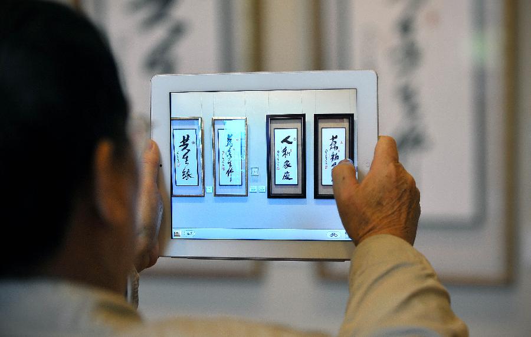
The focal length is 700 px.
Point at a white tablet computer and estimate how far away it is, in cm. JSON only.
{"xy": [259, 161], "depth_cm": 71.3}
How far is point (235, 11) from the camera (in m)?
0.92
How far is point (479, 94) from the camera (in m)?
0.87
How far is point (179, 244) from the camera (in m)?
0.73
